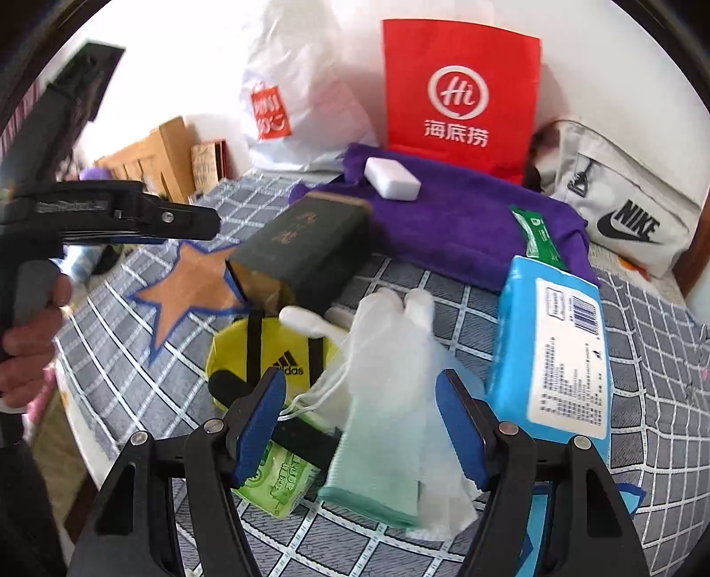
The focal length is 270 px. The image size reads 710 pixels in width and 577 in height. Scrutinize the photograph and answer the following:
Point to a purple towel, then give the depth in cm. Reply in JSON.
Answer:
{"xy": [453, 227], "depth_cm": 30.7}

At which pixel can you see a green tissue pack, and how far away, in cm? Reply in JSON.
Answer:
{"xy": [275, 480], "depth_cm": 12.7}

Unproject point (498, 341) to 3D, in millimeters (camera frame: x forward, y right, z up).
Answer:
(184, 103, -30)

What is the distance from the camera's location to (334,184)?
32.8cm

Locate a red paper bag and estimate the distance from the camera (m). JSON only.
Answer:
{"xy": [462, 98], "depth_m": 0.284}

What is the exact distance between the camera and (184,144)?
0.655m

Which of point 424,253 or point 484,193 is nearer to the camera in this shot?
point 424,253

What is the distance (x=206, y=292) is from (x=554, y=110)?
0.599 metres

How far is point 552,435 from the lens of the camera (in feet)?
0.348

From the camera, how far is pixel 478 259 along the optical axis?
227mm

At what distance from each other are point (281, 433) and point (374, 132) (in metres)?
0.495

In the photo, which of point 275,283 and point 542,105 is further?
point 542,105

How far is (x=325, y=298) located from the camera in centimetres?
22.7

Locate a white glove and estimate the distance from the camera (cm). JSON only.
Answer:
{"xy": [386, 377], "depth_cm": 14.6}

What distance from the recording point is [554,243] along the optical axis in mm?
282

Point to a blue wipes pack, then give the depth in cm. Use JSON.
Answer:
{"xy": [555, 346], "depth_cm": 13.9}

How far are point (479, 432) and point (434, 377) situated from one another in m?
0.087

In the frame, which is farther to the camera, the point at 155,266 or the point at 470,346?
the point at 155,266

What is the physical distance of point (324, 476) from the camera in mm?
149

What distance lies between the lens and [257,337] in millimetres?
190

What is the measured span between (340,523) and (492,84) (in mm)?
485

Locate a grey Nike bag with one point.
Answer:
[621,209]

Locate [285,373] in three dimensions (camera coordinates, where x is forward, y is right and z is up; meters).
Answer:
(0.183, -0.053, -0.050)
